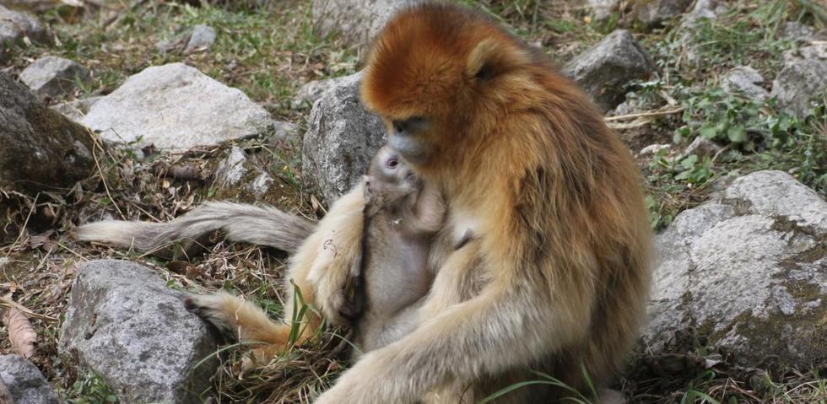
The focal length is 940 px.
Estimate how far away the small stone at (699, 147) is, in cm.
630.5
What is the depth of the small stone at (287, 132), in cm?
667.2
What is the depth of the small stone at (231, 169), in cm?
628.9
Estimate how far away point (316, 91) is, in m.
7.375
